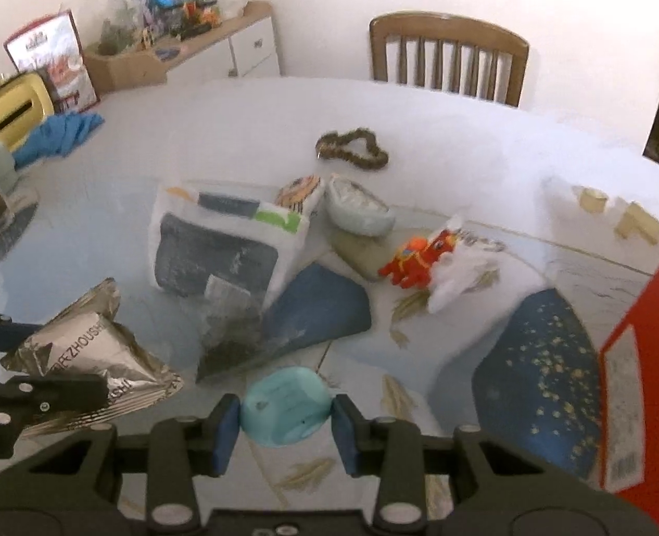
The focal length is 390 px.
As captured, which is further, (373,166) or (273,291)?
(373,166)

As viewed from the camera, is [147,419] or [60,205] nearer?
[147,419]

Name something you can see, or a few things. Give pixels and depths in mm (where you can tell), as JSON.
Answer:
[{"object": "brown scrunchie", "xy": [351, 147], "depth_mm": 416}, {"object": "blue cloth", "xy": [60, 132], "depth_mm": 504}, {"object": "red box", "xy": [650, 374]}, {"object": "red toy", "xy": [421, 259], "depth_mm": 250}, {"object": "yellow container", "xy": [13, 113], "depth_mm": 502}]

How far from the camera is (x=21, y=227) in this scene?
381 millimetres

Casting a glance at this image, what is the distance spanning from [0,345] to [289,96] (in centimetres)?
49.2

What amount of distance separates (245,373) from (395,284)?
115 mm

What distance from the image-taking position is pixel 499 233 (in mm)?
318

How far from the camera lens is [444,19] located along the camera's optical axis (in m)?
0.900

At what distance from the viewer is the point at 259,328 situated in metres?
0.258

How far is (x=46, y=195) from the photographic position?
42.5cm

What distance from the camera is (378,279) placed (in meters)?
0.281

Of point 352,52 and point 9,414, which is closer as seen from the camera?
point 9,414

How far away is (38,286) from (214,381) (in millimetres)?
231

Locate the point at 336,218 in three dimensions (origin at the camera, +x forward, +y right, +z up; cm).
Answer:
(30.1, 0.6, 3.8)

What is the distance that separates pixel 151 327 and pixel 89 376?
99 mm

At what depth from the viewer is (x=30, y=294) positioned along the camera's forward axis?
11.71 inches

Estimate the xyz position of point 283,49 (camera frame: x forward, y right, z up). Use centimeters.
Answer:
(116.5, -13.5, 74.7)

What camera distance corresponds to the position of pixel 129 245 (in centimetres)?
33.1
